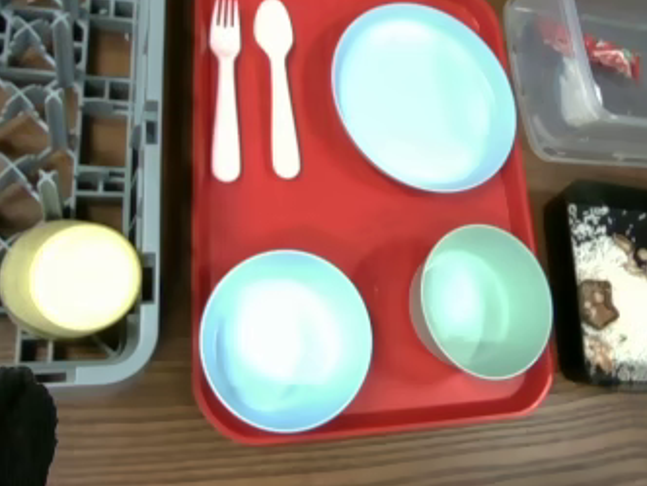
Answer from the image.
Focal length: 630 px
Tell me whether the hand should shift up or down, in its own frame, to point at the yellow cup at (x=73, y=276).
Move down.
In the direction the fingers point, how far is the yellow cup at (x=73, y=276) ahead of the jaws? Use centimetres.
Around 20.2 centimetres forward.
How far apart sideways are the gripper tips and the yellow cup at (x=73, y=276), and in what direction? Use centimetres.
Should be 14.8 centimetres left.
